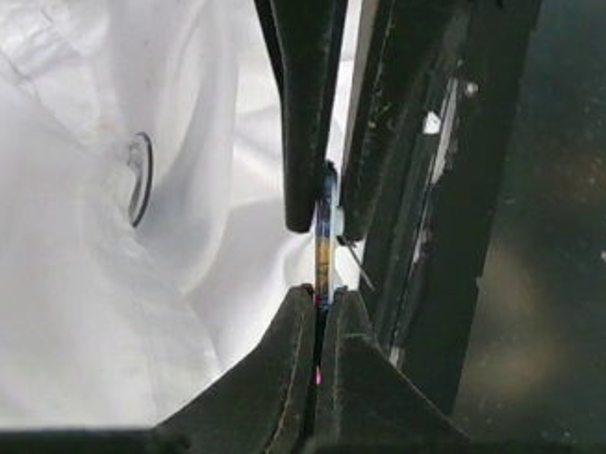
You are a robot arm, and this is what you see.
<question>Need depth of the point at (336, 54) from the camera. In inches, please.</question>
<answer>~4.8 inches</answer>
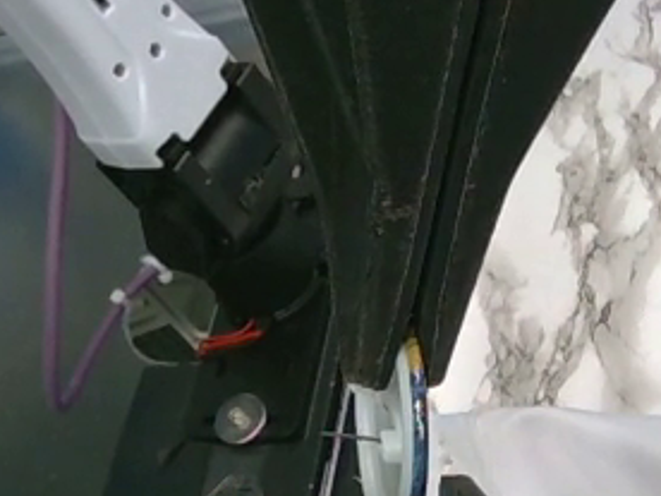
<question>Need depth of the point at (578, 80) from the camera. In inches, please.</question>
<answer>~22.3 inches</answer>
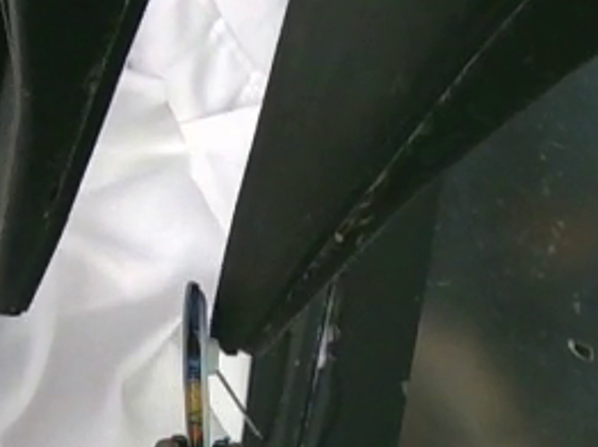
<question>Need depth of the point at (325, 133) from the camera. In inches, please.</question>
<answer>~4.8 inches</answer>
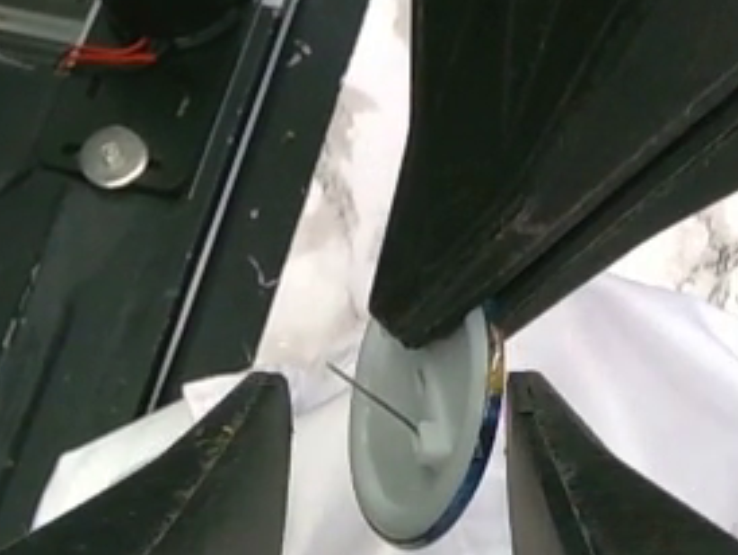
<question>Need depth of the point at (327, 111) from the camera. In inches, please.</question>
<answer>~19.2 inches</answer>
